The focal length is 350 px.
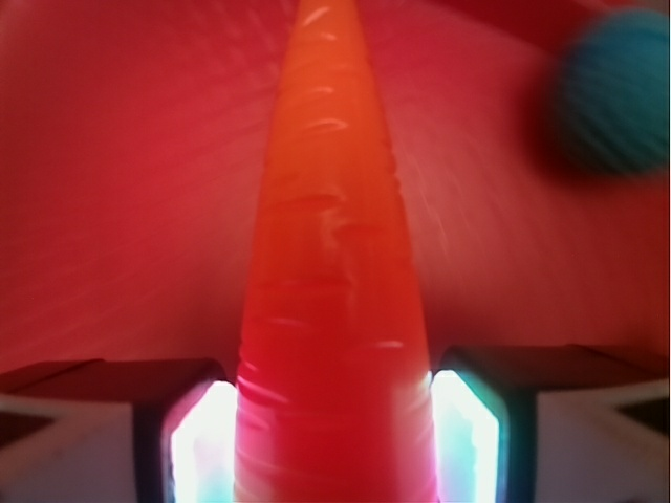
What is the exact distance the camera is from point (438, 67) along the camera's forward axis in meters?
0.114

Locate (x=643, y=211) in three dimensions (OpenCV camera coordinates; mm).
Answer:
(117, -16, 114)

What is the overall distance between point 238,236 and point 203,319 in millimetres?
31

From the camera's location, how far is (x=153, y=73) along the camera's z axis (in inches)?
4.62

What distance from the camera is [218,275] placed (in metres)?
0.118

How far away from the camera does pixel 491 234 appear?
0.380 feet

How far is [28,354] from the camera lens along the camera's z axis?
123mm

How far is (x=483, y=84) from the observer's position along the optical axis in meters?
0.114

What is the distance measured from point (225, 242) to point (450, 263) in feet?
0.251

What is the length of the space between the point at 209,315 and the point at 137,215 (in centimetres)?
4.3

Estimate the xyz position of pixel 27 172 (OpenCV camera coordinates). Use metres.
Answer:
(-0.108, -0.031, 0.120)

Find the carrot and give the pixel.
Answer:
[334,241]

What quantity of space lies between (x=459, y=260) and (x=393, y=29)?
0.082 meters

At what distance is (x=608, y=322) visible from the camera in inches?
4.55

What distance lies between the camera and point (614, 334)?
116 millimetres
